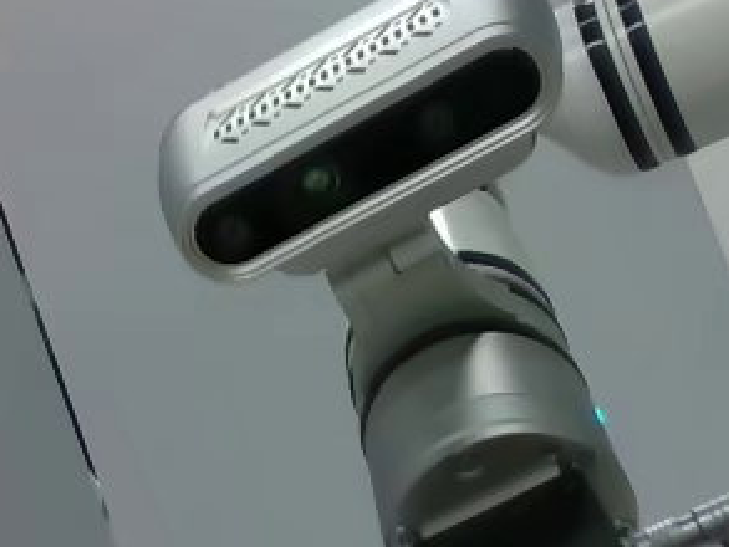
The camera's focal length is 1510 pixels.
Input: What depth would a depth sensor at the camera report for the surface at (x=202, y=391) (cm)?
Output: 92.5 cm
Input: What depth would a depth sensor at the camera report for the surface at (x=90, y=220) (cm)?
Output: 94.2 cm
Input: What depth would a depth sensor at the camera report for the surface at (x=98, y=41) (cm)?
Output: 94.4 cm
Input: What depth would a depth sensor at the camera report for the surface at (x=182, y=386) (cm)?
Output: 92.8 cm
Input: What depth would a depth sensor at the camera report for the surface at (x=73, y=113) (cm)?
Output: 94.6 cm
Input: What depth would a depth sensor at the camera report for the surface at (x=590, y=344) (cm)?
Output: 87.3 cm
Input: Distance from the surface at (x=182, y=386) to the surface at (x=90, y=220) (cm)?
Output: 12.0 cm
